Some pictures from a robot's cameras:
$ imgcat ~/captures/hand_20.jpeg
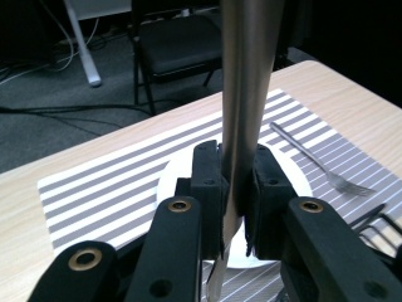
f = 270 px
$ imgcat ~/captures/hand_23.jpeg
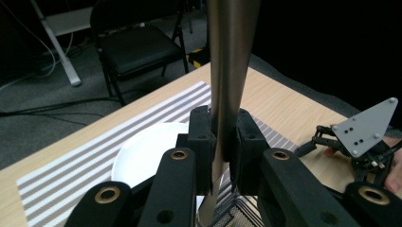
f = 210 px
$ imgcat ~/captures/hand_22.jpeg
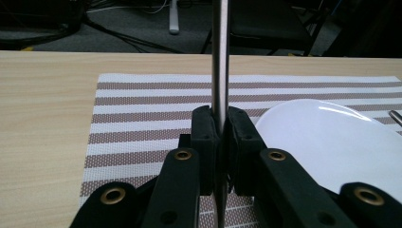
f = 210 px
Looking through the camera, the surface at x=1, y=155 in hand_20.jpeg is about 1299 mm away.
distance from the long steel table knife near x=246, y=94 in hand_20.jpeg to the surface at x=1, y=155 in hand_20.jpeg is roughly 1559 mm
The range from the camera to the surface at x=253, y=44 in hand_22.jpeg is 862 mm.
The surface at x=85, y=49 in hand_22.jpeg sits 1261 mm from the camera.
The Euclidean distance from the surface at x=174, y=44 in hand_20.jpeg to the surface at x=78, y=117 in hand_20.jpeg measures 714 mm.
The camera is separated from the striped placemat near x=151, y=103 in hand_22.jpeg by 218 mm.
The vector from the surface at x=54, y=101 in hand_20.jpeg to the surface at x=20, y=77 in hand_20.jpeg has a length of 395 mm.
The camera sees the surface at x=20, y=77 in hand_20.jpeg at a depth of 1746 mm.
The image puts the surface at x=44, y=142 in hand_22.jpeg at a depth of 172 mm.
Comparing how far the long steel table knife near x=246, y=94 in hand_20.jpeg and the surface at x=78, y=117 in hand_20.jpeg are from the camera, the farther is the surface at x=78, y=117 in hand_20.jpeg.
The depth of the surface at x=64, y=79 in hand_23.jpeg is 1645 mm.
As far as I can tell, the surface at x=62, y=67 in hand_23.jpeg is 1765 mm from the camera.
